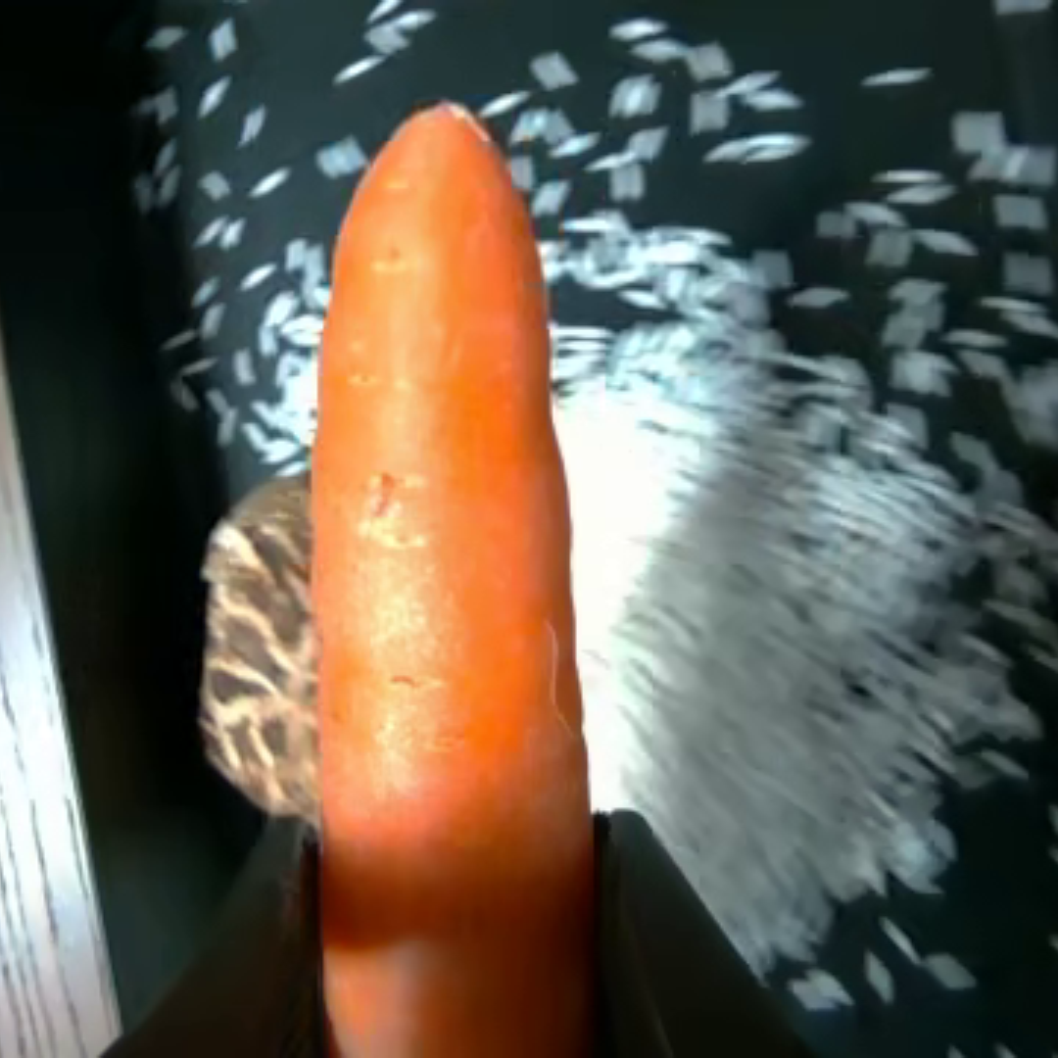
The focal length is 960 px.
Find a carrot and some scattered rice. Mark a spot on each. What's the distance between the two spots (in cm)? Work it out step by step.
Carrot: at (442, 530), depth: about 8.2 cm
Scattered rice: at (789, 615), depth: about 17.6 cm
Offset in the image plane: about 6.3 cm
Depth offset = 17.6 - 8.2 = 9.4 cm
Distance = sqrt(offset in the image plane^2 + depth offset^2) = sqrt(6.3^2 + 9.4^2) = 11.3 cm
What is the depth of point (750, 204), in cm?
17.4
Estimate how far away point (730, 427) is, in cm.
17.6
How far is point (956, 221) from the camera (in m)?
0.172
